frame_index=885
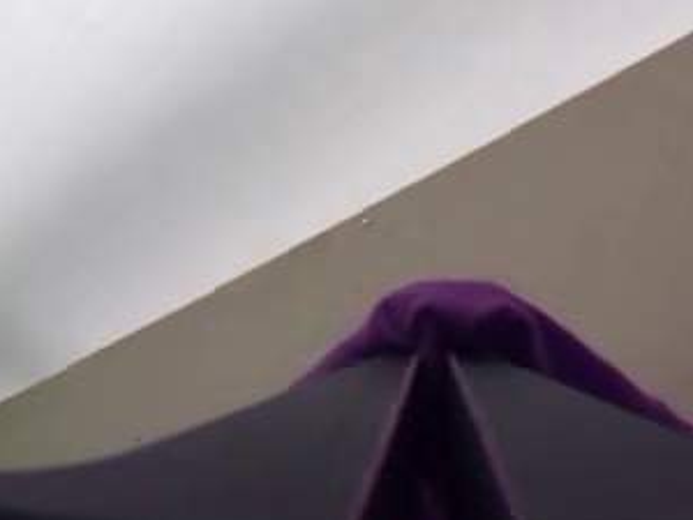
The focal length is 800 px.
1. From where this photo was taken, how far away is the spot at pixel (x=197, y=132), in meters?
That's 0.534 m.
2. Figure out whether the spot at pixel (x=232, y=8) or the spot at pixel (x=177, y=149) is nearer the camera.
I'd say the spot at pixel (x=232, y=8).
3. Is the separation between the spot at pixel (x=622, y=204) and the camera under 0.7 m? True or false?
true
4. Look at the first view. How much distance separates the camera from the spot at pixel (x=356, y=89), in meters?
The spot at pixel (x=356, y=89) sits about 0.496 m away.
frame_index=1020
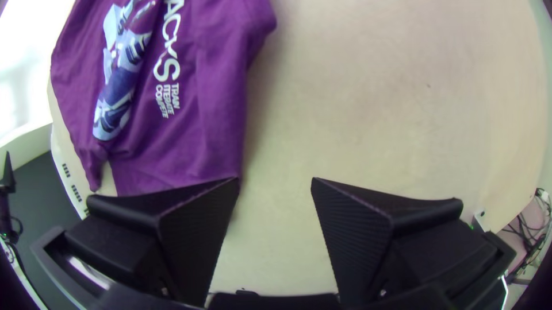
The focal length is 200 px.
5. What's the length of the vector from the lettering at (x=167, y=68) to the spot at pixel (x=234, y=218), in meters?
roughly 0.176 m
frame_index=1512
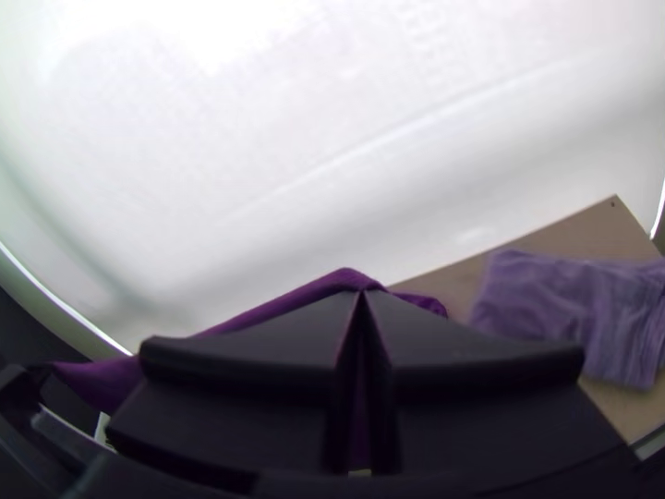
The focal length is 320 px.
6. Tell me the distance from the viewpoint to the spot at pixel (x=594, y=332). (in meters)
I'd estimate 0.278 m.
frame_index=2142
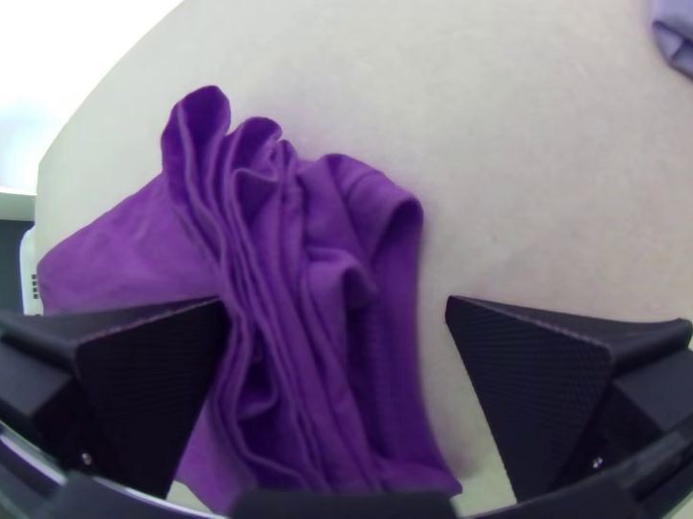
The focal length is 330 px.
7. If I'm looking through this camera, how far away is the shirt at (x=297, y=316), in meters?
Close to 0.103 m.
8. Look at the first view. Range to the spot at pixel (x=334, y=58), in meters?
It's 0.480 m away.
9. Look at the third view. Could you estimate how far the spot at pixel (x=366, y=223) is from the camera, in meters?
Maybe 0.526 m.
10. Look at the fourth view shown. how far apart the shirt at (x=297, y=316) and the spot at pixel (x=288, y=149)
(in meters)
0.060 m or so.
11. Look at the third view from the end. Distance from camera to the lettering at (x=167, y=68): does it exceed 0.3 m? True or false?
false
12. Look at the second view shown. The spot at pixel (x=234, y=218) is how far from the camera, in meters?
0.209 m, roughly.
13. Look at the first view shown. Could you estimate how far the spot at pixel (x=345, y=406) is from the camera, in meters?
The spot at pixel (x=345, y=406) sits about 0.077 m away.
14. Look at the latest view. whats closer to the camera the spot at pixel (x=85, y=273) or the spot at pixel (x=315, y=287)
The spot at pixel (x=315, y=287) is nearer.
